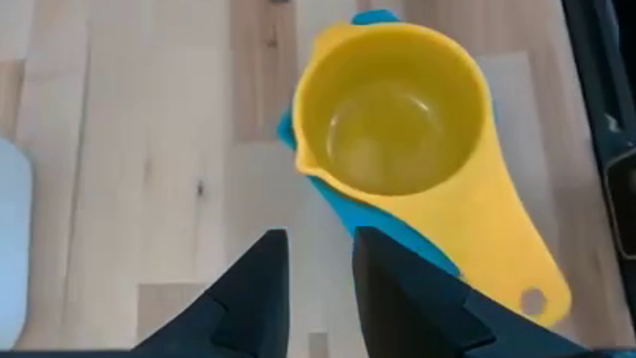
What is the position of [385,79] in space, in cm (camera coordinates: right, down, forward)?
(2.9, -4.3, 22.2)

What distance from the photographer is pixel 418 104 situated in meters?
0.227

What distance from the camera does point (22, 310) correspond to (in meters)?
0.267

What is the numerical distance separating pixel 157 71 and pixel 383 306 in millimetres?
262

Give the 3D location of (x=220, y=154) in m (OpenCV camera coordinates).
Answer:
(-0.055, -0.014, 0.284)

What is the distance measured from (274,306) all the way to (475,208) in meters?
0.139

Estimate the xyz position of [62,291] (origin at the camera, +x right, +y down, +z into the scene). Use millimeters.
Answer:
(-142, 63, 272)

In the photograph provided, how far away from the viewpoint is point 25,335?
0.875 feet

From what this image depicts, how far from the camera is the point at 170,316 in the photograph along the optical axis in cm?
26.1

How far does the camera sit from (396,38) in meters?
0.199

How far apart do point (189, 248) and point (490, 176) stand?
6.20 inches

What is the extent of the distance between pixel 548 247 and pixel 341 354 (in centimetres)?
10.9

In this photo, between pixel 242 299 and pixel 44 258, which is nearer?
pixel 242 299

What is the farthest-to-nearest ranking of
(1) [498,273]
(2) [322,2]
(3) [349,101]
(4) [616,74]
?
(2) [322,2]
(4) [616,74]
(3) [349,101]
(1) [498,273]

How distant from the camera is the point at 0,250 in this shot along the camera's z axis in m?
0.255

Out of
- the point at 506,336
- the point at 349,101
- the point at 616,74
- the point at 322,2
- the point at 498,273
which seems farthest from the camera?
the point at 322,2

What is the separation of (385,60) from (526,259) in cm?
9.4

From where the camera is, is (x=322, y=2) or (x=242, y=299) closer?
(x=242, y=299)

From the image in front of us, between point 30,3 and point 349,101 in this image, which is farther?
point 30,3

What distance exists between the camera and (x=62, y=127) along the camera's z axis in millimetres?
303

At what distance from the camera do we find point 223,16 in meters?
0.311

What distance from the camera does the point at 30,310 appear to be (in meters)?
0.271

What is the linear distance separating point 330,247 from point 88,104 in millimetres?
176
